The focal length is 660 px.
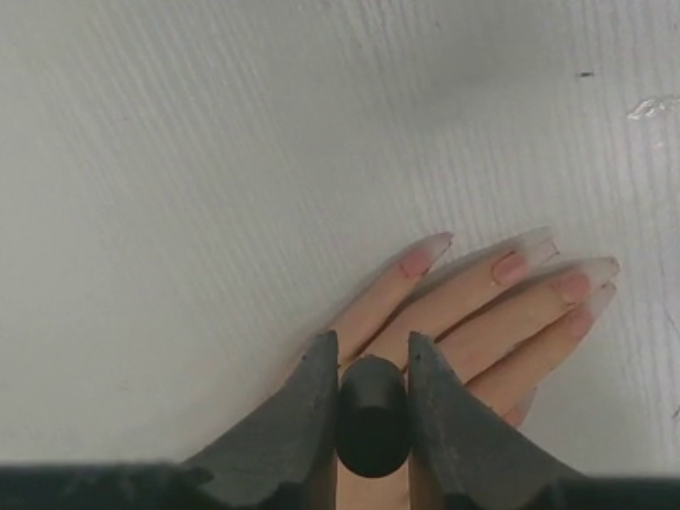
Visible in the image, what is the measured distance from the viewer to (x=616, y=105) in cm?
19.8

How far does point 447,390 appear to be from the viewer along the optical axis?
0.344ft

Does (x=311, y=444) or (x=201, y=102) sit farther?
(x=201, y=102)

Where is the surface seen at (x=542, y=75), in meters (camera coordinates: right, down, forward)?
(0.062, -0.055, 0.199)

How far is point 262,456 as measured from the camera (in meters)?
0.081

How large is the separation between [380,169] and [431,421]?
143 mm

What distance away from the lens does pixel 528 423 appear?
266 millimetres

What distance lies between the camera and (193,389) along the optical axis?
0.970 feet

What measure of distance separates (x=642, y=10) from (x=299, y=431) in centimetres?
16.2

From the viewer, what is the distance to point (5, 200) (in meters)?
0.265

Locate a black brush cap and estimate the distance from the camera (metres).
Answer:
(372,417), 0.118 metres

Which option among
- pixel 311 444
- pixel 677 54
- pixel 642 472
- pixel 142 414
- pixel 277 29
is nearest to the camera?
pixel 311 444

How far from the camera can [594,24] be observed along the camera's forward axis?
0.189 metres

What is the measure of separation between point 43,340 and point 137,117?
12.4 centimetres

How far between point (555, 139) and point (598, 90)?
0.064 feet

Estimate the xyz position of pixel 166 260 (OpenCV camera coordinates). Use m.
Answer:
(-0.068, 0.002, 0.264)

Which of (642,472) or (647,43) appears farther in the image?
(642,472)

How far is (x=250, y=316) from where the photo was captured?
10.58 inches
